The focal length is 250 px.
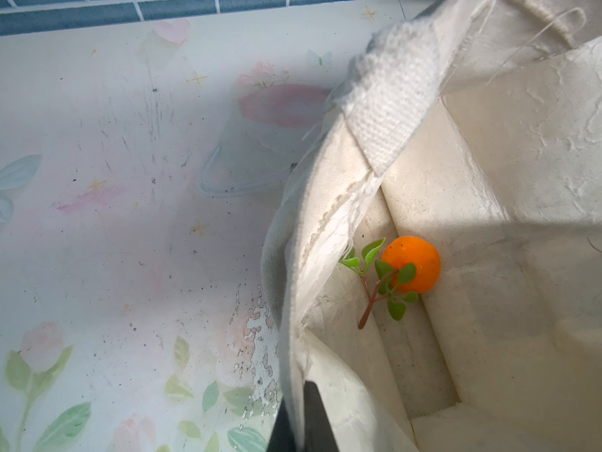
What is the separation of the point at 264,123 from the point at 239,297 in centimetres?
23.0

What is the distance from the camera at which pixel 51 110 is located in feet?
1.107

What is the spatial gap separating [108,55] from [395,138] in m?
0.468

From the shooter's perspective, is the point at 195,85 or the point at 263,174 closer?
the point at 263,174

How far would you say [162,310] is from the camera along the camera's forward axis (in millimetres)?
278

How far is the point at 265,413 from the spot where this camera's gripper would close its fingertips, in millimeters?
214

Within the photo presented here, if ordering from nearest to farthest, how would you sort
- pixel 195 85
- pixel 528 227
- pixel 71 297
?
pixel 528 227, pixel 71 297, pixel 195 85

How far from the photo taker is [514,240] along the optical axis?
238 mm

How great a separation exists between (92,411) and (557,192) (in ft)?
1.496

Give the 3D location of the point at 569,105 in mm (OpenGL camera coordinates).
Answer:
(174, 73, -168)

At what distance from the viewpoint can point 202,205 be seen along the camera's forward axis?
323 mm

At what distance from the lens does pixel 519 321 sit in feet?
0.751

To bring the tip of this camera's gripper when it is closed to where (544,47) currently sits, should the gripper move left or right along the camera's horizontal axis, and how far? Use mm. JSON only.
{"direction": "right", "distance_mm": 130}

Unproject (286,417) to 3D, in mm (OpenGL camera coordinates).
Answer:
(-4, -53, -72)

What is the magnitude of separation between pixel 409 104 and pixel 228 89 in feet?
1.217

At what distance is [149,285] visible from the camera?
285mm

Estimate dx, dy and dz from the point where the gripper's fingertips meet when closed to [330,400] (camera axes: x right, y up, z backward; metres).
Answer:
(0.016, -0.032, -0.042)

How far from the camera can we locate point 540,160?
20.0 cm

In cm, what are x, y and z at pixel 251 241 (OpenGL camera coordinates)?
(-6.1, -2.0, -31.5)

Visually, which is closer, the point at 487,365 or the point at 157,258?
the point at 487,365

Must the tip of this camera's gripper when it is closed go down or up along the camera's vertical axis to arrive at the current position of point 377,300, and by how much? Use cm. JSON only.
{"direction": "down", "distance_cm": 2.5}

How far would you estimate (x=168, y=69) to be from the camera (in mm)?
381

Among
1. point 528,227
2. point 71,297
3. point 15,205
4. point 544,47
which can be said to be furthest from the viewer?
point 15,205

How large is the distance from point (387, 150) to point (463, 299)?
24.8 centimetres

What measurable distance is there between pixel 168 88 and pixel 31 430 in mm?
396

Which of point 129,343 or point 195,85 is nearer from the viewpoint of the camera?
point 129,343

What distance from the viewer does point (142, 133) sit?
0.345 m
